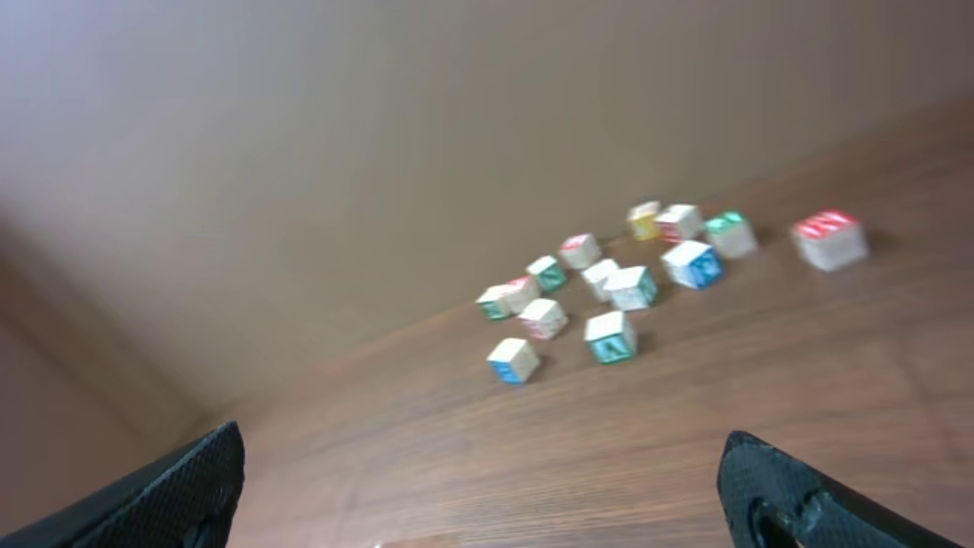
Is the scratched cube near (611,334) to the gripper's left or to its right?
Right
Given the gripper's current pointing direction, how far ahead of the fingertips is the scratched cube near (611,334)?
Approx. 27.5 centimetres
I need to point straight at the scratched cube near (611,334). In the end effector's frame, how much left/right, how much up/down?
Right 10.3 centimetres, then down 14.2 centimetres
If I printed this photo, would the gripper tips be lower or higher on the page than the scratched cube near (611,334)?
Lower
